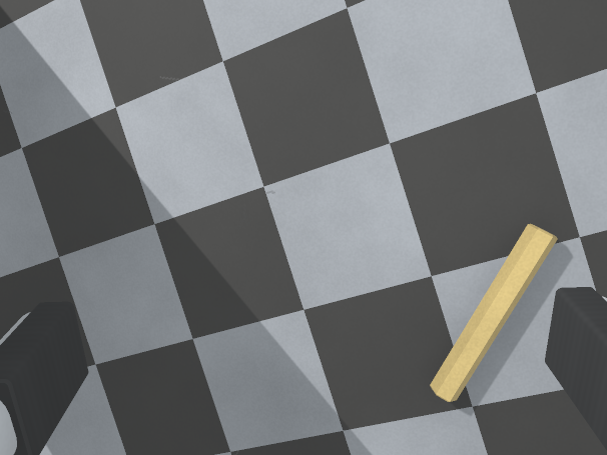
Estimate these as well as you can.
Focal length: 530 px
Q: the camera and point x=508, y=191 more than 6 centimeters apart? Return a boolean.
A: true
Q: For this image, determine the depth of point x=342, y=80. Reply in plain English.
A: Measured from the camera, point x=342, y=80 is 16.5 centimeters away.
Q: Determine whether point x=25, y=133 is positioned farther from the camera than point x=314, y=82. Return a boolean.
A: true
